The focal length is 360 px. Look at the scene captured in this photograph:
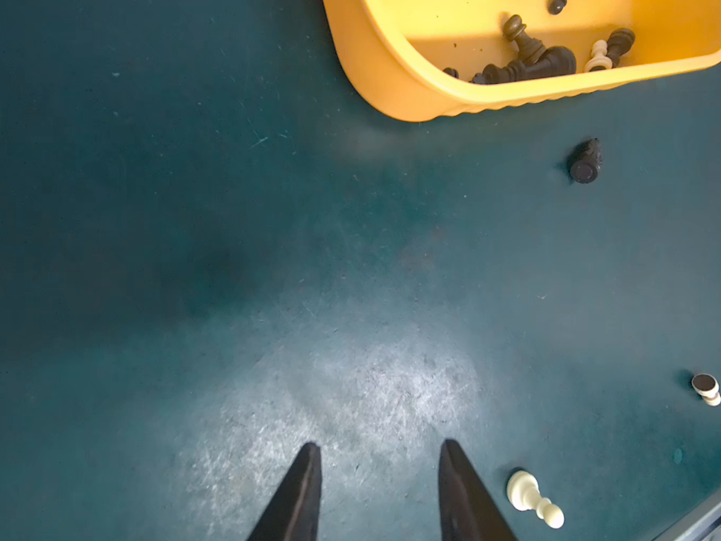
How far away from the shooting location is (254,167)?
0.170m

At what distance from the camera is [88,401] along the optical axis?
0.151 meters

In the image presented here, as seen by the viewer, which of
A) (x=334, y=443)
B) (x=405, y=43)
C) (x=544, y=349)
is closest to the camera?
(x=405, y=43)

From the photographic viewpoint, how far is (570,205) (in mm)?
235

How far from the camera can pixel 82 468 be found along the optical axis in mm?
151

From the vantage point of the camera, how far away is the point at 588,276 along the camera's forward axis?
242mm

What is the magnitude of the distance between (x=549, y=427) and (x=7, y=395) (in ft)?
0.920

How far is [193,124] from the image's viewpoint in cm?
16.1

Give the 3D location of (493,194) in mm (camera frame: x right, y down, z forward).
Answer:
(81, -44, 214)

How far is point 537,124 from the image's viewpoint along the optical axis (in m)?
0.223

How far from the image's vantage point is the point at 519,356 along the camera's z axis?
0.733ft

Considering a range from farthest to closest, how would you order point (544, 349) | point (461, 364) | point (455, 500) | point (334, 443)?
point (544, 349), point (461, 364), point (334, 443), point (455, 500)

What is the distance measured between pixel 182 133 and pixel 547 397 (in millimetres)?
253

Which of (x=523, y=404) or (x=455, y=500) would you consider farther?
(x=523, y=404)

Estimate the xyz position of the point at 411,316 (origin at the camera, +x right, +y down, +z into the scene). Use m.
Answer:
(0.028, 0.024, 0.197)

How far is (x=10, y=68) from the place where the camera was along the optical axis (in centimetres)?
14.1

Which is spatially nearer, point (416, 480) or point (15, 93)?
point (15, 93)

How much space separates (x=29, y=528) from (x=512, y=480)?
0.238 metres

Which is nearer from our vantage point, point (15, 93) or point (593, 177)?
point (15, 93)

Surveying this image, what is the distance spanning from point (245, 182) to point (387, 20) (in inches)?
3.47

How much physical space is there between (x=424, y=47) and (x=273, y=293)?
0.147m

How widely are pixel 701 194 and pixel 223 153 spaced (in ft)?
1.197

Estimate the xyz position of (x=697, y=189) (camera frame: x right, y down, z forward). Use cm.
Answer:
(28.0, -6.3, 28.1)
